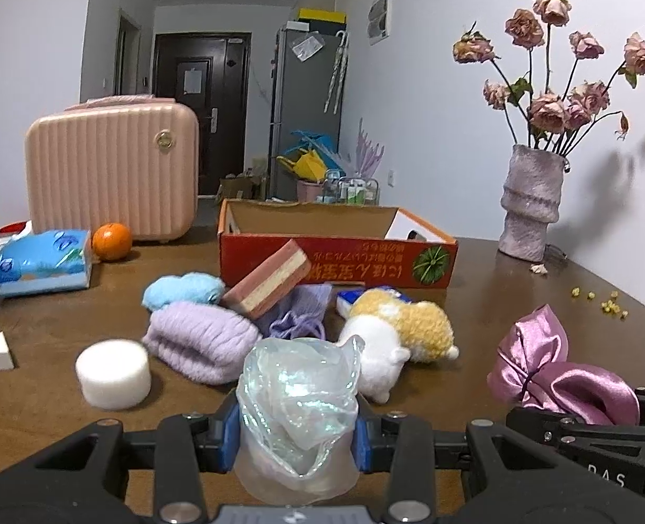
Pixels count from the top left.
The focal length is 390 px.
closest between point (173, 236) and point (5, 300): point (5, 300)
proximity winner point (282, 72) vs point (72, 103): point (72, 103)
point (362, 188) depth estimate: 7.1 ft
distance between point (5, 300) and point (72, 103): 8.3 ft
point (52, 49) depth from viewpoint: 6.5 ft
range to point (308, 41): 9.3 ft
